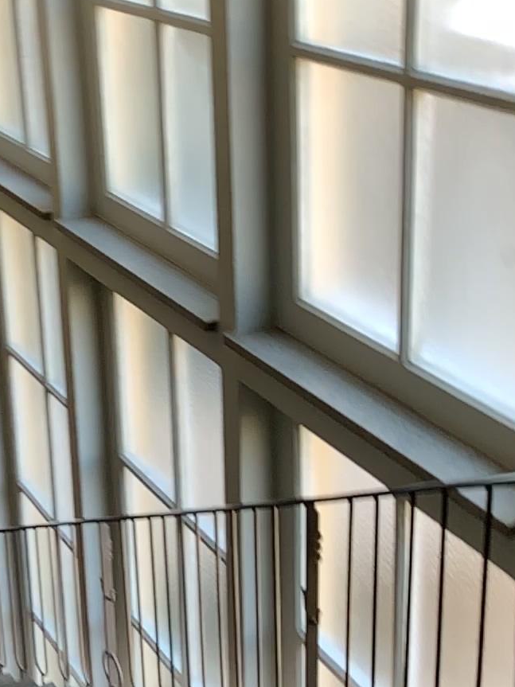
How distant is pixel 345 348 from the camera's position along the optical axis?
3.93 m

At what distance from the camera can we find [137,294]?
16.3 ft

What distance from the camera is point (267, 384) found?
422 centimetres

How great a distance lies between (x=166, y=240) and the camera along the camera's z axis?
5.01 m

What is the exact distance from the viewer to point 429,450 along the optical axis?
3513 millimetres

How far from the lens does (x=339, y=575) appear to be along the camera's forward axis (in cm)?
330

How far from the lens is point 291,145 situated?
4.04 metres

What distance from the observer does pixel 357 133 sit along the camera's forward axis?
3749 mm

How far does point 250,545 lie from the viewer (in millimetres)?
4037
